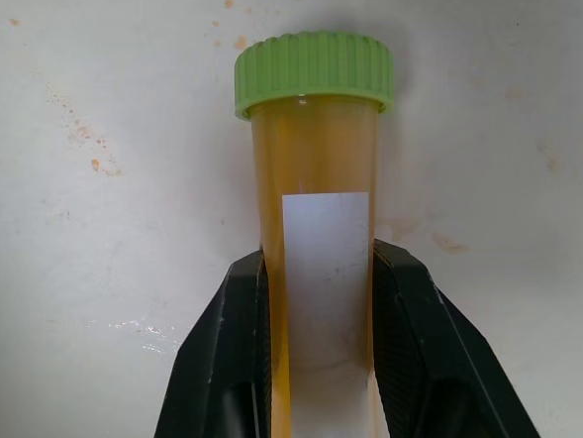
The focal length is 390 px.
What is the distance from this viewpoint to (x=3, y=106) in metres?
0.105

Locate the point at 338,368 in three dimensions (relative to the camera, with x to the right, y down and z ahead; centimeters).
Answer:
(1.0, 3.2, 8.4)

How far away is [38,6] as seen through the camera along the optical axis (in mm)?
102

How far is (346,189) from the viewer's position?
0.079 metres

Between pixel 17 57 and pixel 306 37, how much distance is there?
3.29 inches

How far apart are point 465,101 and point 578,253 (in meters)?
0.054

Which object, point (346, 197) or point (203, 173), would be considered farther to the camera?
point (203, 173)

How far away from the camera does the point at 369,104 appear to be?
0.262 feet

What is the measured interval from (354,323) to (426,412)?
2.5cm

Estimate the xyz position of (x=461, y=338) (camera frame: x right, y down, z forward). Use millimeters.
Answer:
(28, 20, 65)

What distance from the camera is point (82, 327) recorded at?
0.113 m

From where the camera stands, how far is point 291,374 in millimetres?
85

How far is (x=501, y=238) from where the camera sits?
0.369ft

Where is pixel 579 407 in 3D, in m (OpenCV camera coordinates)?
(0.087, 0.057, 0.119)

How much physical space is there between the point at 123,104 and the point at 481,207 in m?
0.103

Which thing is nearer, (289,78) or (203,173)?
(289,78)

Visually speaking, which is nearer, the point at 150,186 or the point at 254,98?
the point at 254,98

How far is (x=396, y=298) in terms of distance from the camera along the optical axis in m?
0.073

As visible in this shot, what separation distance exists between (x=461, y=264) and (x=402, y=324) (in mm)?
54

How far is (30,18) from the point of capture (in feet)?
0.335
